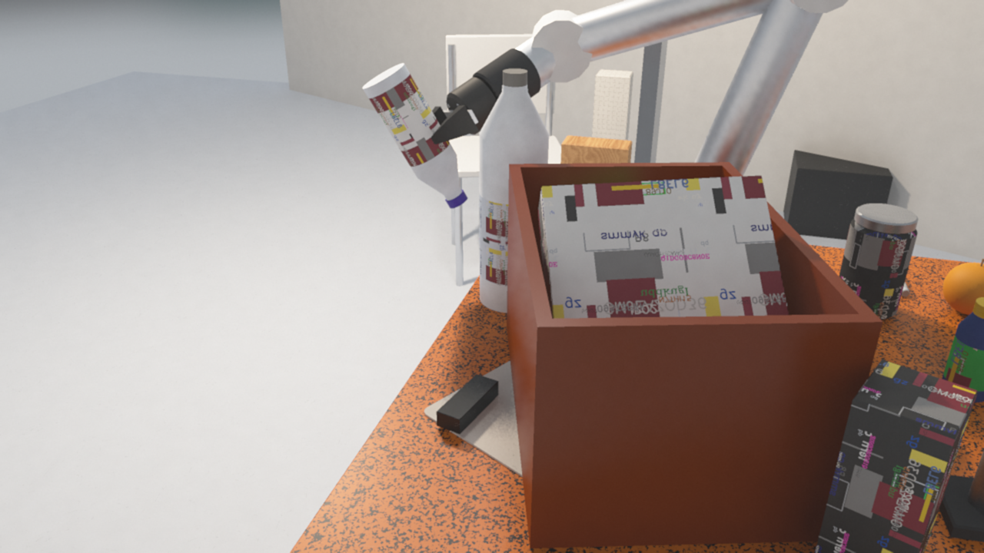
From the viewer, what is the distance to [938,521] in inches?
28.39

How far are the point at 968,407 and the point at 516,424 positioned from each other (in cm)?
42.5

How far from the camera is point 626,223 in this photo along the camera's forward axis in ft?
2.386

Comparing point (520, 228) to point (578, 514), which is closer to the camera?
point (578, 514)

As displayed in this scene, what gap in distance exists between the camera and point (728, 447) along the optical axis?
64.7 centimetres

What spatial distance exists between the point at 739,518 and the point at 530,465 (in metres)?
0.185

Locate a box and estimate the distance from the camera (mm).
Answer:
[659, 249], 719 mm

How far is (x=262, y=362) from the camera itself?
2524mm

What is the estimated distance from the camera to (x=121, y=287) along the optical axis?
2986 millimetres

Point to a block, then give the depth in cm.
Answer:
(467,403), 84.5 cm

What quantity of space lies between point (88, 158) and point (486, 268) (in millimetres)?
4022

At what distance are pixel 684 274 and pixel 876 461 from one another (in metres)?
0.219

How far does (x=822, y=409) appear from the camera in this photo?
2.077ft

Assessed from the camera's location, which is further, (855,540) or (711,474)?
(711,474)

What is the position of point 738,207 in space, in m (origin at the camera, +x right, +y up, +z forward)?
(0.226, 0.063, 0.734)

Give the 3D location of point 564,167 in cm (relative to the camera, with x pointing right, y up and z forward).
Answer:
(8.4, 12.6, 92.2)

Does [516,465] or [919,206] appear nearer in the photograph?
[516,465]

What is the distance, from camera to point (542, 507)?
668mm

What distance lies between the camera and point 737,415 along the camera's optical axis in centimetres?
63.2
